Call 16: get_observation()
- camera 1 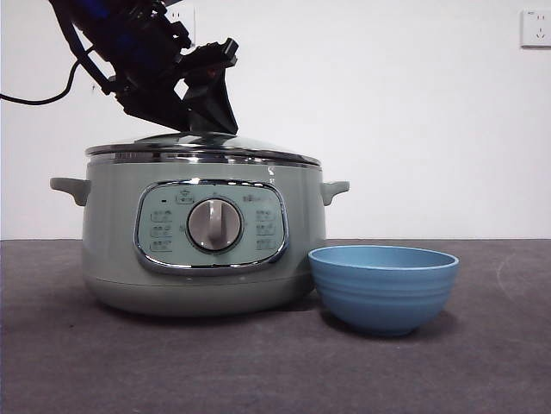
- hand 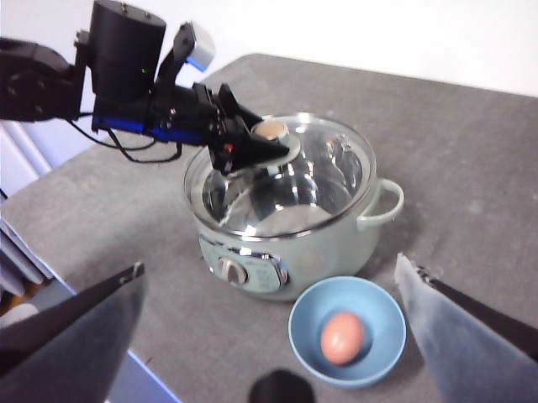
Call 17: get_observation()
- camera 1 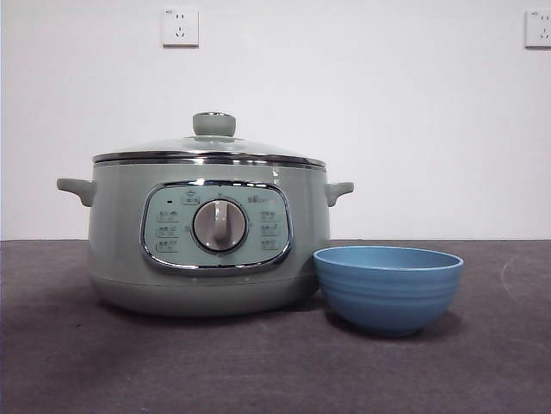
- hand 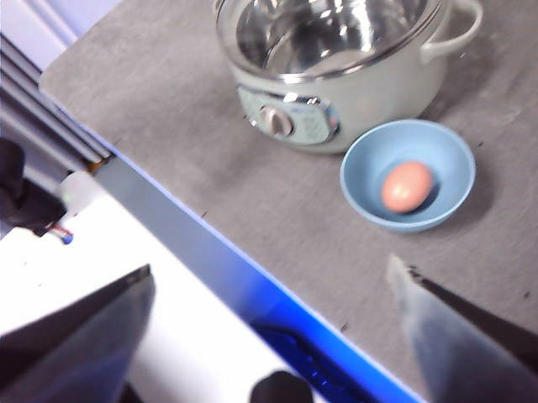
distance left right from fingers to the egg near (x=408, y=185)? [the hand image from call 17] right: 12.9 centimeters
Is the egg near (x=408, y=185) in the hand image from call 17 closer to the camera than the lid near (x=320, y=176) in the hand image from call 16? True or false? true
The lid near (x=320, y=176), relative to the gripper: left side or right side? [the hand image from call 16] right
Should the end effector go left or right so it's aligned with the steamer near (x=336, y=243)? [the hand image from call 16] right
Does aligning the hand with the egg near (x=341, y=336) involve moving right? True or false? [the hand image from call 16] true
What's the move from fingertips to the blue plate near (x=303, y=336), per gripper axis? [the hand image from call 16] right: 3.1 centimeters / down: 21.9 centimeters / forward: 22.0 centimeters
